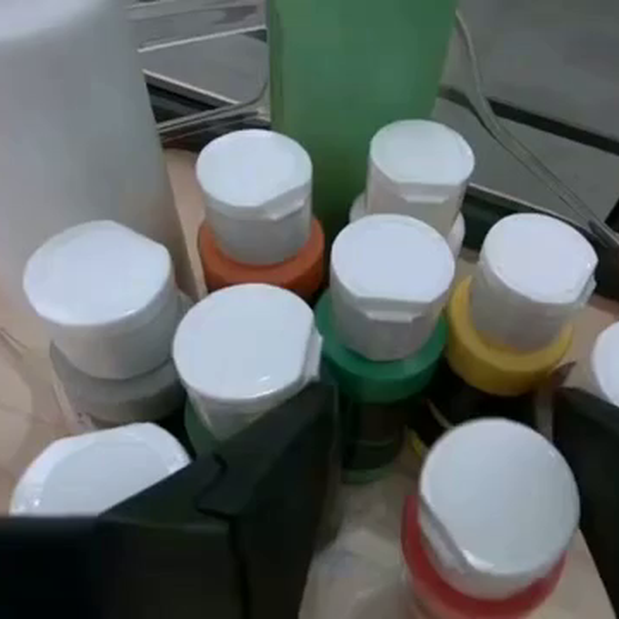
1. If the red-bodied bottle at x=489, y=518 and the tall white bottle at x=0, y=104 swapped places, which way would the red-bodied bottle at x=489, y=518 have to move across the image, left or right?
Left
2. If I stand where the camera is, which way do I move my hand to go from the tall white bottle at x=0, y=104 to the tall green bottle at x=356, y=71, left or right?
Right
3. A curtain drawn across the picture starting from the left side would cover which first, the tall green bottle at x=356, y=71 or the red-bodied bottle at x=489, y=518?
The tall green bottle
4. Sweeping upward from the bottom border of the picture, would the tall green bottle at x=356, y=71 be reached before the red-bodied bottle at x=489, y=518?
No
5. If the camera faces along -z, as in OpenGL, which would have the larger z coordinate, the tall green bottle at x=356, y=71 or the red-bodied bottle at x=489, y=518?
The red-bodied bottle
